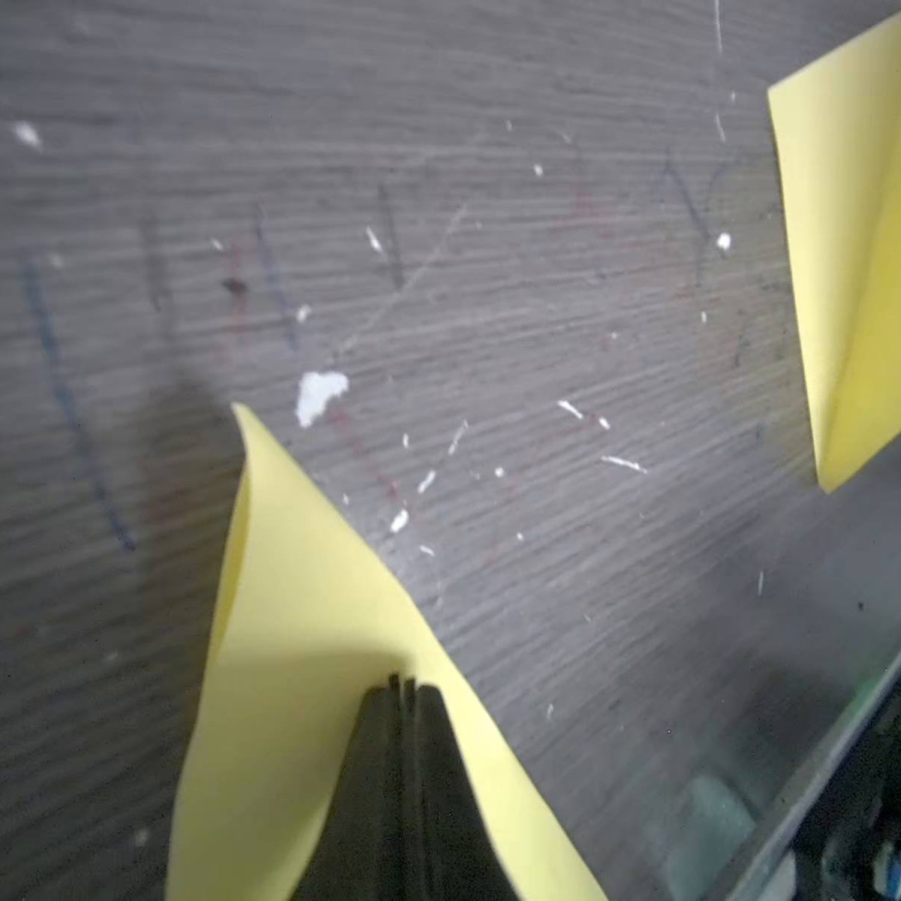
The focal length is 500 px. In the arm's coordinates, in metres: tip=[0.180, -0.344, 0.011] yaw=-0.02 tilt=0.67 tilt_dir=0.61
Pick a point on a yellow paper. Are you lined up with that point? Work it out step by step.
Yellow paper: at (319, 624)
Going straight down, the gripper lands at: (383, 721)
Offset right in the picture ≈ -0.013 m
Offset up in the picture ≈ 0.022 m
Picture right, in the arm's axes = (cos(yaw), sin(yaw)) = (cos(-0.02), sin(-0.02)) = (1.000, -0.020)
Picture up, in the arm's axes = (-sin(yaw), cos(yaw)) = (0.020, 1.000)
Move = offset right × picture right + offset up × picture up = -0.013 × (1.000, -0.020) + 0.022 × (0.020, 1.000) = (-0.013, 0.022) m
Goal = tip + move = (0.180, -0.344) + (-0.013, 0.022) = (0.167, -0.322) m
Length of the move = √((-0.013)² + 0.022²) = 0.026 m
Lined up (within 0.02 m)? 0.026 ≥ 0.02, so no
